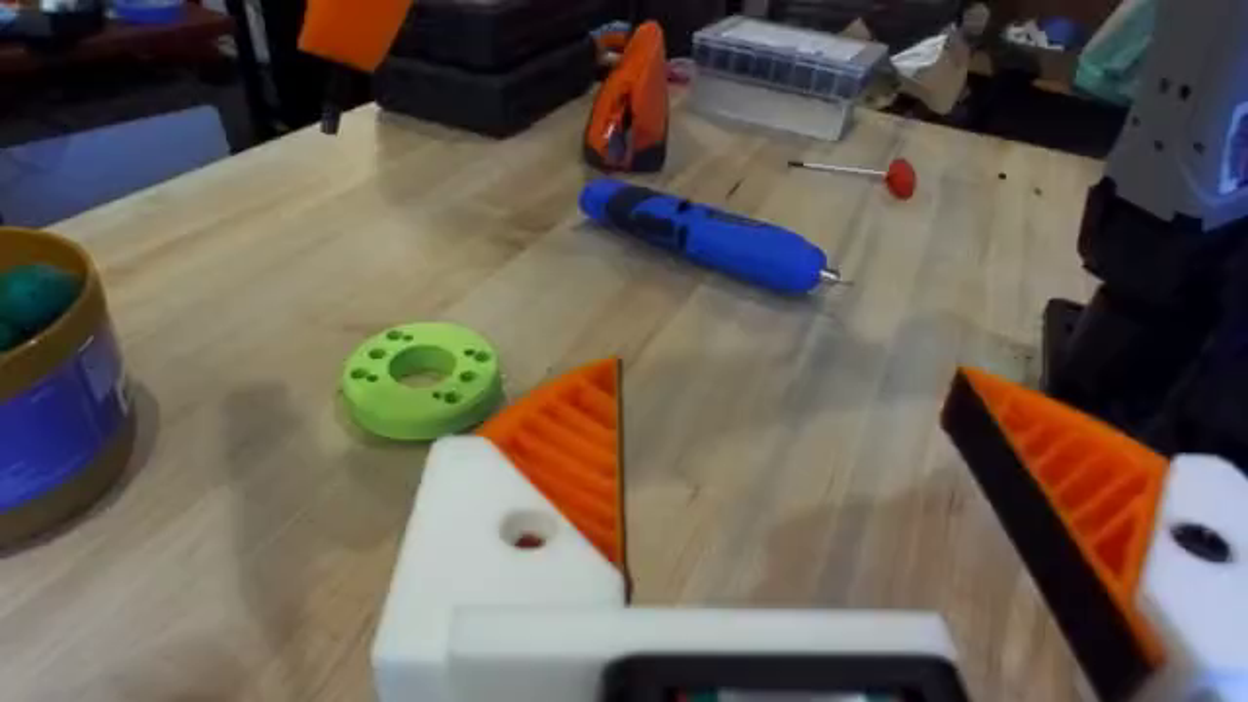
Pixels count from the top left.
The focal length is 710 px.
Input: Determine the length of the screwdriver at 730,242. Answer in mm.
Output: close to 220 mm
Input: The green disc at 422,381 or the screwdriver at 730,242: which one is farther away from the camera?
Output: The screwdriver is the more distant one.
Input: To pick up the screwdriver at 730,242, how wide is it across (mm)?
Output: The screwdriver at 730,242: about 43 mm.
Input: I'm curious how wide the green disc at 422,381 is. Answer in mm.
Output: Something like 85 mm.
